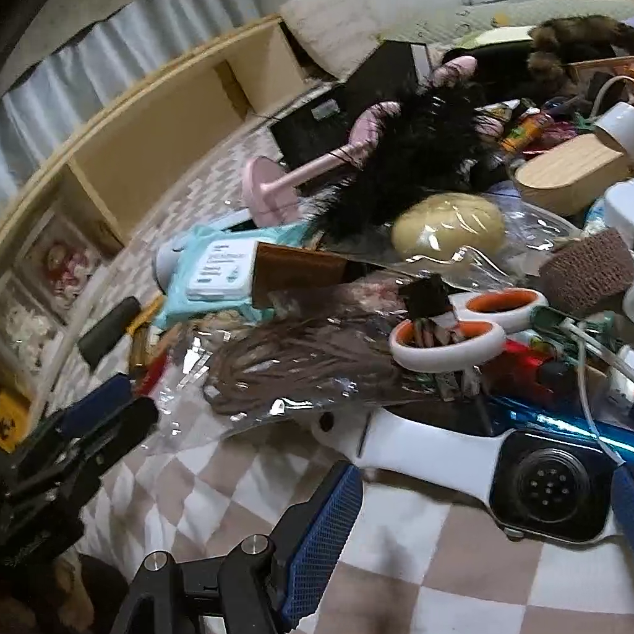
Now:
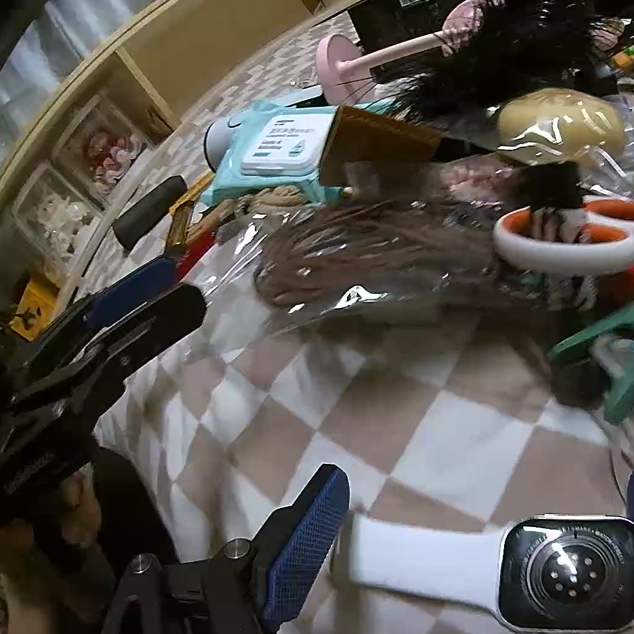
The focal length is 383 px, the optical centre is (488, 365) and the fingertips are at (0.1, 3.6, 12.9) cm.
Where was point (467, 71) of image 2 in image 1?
[370, 185]
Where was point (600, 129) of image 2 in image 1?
[474, 230]
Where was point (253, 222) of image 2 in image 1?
[198, 340]
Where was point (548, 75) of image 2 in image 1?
[438, 180]
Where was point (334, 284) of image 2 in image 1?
[268, 395]
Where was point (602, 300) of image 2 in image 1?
[494, 382]
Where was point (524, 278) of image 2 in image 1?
[419, 377]
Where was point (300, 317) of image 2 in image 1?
[242, 424]
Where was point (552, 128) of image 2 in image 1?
[432, 238]
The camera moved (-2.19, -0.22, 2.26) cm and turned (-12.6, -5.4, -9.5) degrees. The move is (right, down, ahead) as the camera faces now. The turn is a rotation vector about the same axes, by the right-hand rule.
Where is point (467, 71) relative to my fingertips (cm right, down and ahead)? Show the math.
Same point in image 1: (370, 185)
Lens distortion: too large to triangulate
Depth by eye ≈ 14.9 cm
Right of the camera ≈ -1.0 cm
Down from the camera ≈ -14.7 cm
Offset = (right, down, depth) - fingertips = (-1.0, -14.7, 14.9) - (0.1, 3.6, 12.9) = (-1.1, -18.3, 2.0) cm
Is that point where the fingertips would close? no
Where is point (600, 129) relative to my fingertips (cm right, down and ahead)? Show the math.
Same point in image 1: (474, 230)
Lens distortion: too large to triangulate
Depth by eye ≈ 12.9 cm
Right of the camera ≈ 4.5 cm
Down from the camera ≈ -9.6 cm
Offset = (right, down, depth) - fingertips = (4.5, -9.6, 12.9) - (0.1, 3.6, 12.9) = (4.4, -13.2, 0.0) cm
Is that point where the fingertips would close? no
